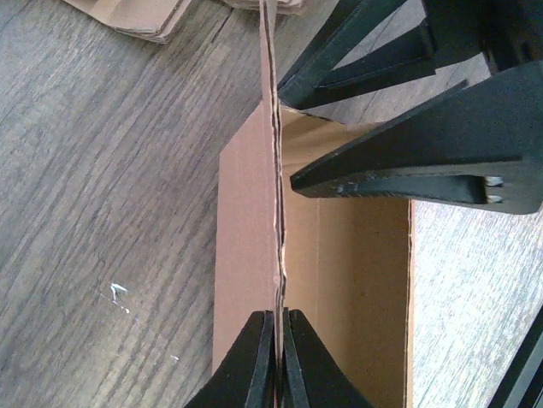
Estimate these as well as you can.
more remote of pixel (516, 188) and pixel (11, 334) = pixel (11, 334)
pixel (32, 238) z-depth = 24 centimetres
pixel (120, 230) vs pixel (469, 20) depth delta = 12 centimetres
